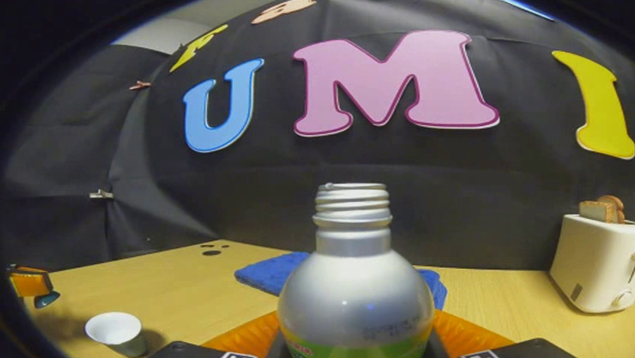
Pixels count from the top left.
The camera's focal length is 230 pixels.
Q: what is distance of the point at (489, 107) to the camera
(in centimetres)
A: 27.2cm from the camera.
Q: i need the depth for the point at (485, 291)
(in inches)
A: 8.7in or so.
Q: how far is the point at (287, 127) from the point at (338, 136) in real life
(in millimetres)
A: Straight line: 111mm.
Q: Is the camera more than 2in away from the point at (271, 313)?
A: Yes.
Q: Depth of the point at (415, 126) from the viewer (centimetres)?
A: The point at (415, 126) sits about 33.9cm away.
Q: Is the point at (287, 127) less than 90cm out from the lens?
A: Yes.
